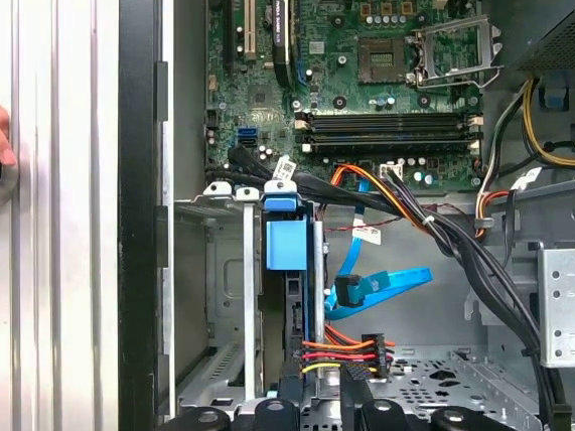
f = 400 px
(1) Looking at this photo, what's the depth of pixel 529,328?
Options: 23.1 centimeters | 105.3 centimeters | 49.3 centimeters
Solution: 23.1 centimeters
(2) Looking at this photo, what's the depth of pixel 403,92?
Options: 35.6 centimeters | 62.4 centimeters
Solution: 35.6 centimeters
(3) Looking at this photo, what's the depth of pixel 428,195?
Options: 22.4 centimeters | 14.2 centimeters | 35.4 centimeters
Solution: 35.4 centimeters
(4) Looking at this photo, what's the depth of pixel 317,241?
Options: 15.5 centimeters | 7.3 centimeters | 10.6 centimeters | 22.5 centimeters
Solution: 22.5 centimeters
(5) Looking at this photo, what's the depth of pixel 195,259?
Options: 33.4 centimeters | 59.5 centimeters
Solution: 33.4 centimeters
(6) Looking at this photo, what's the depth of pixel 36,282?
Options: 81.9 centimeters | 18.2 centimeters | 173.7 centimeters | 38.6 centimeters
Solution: 38.6 centimeters
